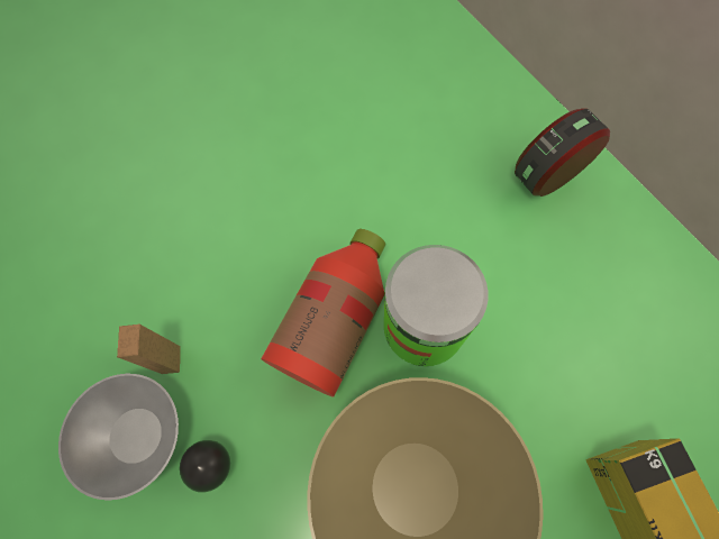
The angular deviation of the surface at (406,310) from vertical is 90°.
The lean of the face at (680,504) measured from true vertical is 90°.
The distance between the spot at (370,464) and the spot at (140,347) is 20.4 cm.
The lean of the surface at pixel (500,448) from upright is 24°.
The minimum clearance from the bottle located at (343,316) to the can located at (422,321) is 0.5 cm.
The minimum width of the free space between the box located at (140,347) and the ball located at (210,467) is 6.7 cm.
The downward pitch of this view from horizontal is 70°.
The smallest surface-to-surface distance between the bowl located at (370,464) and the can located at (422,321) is 2.2 cm.
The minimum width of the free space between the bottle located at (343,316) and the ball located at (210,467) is 7.4 cm.
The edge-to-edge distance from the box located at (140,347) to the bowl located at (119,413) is 0.6 cm.
